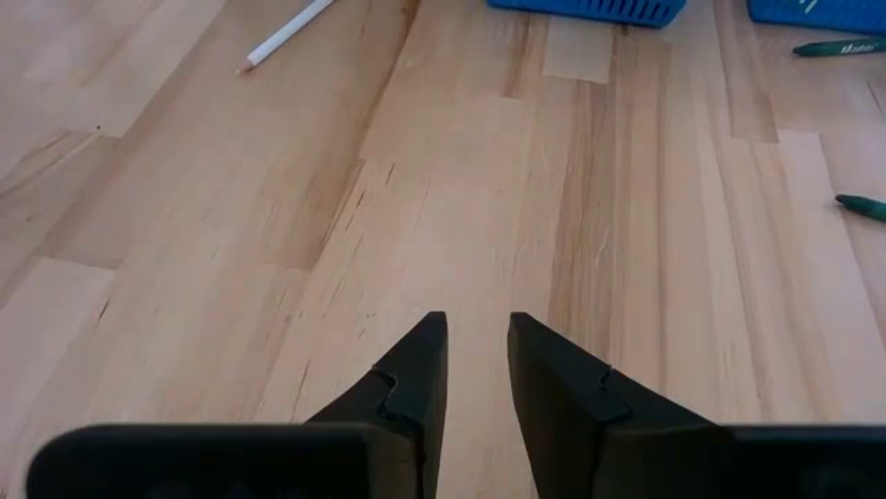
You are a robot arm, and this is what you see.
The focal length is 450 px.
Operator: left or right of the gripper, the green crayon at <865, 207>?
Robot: right
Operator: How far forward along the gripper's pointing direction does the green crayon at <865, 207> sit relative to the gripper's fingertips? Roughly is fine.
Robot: about 0.12 m
